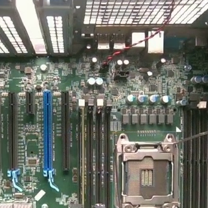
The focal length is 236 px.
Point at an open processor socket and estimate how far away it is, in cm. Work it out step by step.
Position in the image: (145, 173)
Endpoints: (114, 176), (178, 176)
Size in pixels = 178 - 114 = 64 px
Actual size: about 7.7 cm
Depth = focal length * actual size / size in pixels = 236 * 7.7 / 64 = 28.4 cm
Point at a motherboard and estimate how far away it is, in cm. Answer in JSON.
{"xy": [30, 146], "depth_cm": 27.8}
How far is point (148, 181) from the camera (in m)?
0.278
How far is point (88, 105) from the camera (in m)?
0.258
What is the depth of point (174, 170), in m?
0.278
